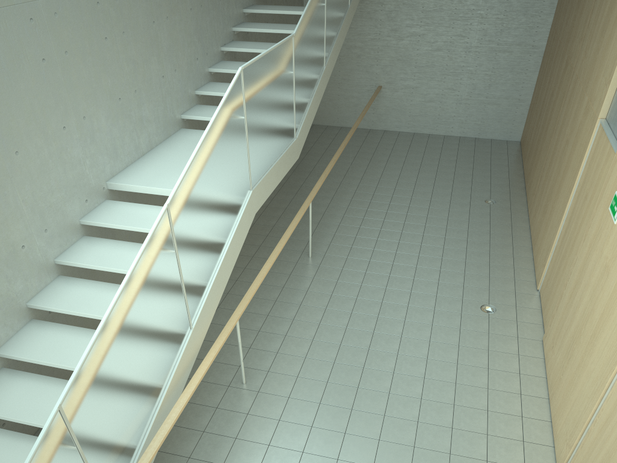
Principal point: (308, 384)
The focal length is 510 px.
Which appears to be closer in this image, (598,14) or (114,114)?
(114,114)

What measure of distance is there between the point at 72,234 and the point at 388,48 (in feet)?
27.9

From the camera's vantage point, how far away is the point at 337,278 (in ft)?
22.3

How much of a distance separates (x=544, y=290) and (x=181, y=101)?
5.04 metres

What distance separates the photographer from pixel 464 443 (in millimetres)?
4716

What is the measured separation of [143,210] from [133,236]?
86 cm

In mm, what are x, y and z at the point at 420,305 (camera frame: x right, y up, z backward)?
(1383, 975, -6333)

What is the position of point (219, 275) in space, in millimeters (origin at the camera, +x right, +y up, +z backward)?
(-770, 949, -4437)

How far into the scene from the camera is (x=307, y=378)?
5.36 metres

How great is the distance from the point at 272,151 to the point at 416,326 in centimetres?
249

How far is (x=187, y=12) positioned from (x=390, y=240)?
380 centimetres

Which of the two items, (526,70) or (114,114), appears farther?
(526,70)

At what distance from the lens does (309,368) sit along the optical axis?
18.0ft

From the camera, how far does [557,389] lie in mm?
4899

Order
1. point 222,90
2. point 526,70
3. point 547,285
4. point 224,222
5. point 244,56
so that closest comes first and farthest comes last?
point 224,222 < point 547,285 < point 222,90 < point 244,56 < point 526,70

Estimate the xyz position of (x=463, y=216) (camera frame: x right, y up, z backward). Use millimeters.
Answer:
(2464, 2688, -8160)

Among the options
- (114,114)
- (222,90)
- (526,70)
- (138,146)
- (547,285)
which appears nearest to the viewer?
(114,114)

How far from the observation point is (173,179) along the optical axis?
523 centimetres

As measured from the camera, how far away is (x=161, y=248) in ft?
11.3

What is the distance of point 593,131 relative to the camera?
5.28 metres

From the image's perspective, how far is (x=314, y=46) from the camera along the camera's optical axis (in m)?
6.03

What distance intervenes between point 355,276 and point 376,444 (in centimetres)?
291

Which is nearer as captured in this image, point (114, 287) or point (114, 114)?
point (114, 287)
